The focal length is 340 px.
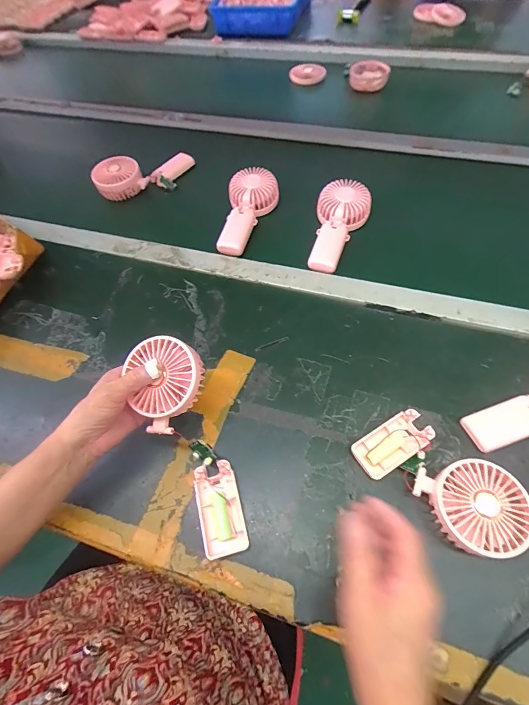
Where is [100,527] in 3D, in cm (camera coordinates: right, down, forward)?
(-18.2, 19.5, 38.4)

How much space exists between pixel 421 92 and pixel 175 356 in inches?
42.11

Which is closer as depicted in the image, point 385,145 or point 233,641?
point 233,641

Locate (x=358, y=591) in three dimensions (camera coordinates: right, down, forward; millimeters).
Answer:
(67, 170, 245)

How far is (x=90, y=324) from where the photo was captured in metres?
0.534

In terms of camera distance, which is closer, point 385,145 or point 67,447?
point 67,447

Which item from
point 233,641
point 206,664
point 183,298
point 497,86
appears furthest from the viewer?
point 497,86

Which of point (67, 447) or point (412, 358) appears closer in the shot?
point (67, 447)

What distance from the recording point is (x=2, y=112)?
2.884 feet

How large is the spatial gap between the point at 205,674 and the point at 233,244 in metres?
0.551

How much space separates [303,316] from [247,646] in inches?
16.43

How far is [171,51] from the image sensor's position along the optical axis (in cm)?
111.6

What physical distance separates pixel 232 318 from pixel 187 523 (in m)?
0.282

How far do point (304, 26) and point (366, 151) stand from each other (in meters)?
0.740

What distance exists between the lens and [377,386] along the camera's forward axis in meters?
0.451

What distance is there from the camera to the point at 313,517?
1.240 ft

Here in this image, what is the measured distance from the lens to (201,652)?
0.338 metres

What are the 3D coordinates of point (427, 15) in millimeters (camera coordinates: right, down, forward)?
(502, -1038, 1060)

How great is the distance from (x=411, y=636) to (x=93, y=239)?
2.252ft

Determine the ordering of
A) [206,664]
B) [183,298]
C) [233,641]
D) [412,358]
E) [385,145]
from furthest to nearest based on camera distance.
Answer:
1. [385,145]
2. [183,298]
3. [412,358]
4. [233,641]
5. [206,664]

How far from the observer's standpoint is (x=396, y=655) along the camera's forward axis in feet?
0.718

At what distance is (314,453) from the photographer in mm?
412

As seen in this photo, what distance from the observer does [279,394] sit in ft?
1.489
